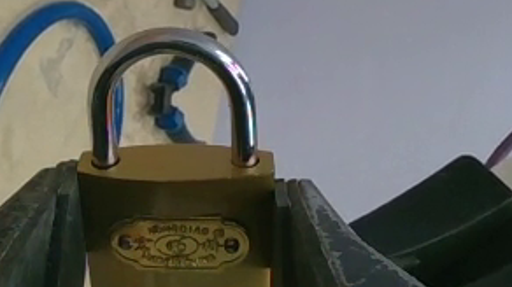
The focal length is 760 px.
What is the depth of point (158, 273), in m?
0.14
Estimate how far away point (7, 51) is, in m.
0.43
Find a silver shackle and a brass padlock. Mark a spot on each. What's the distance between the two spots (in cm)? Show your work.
Silver shackle: pixel (156, 42), depth ≈ 12.6 cm
Brass padlock: pixel (176, 200), depth ≈ 13.3 cm
Difference across the image ≈ 2.8 cm
Depth difference = 13.3 - 12.6 = 0.7 cm
Straight-line distance = √(difference across the image² + depth difference²) = √(2.8² + 0.7²) = 2.9 cm
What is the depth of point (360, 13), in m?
0.86
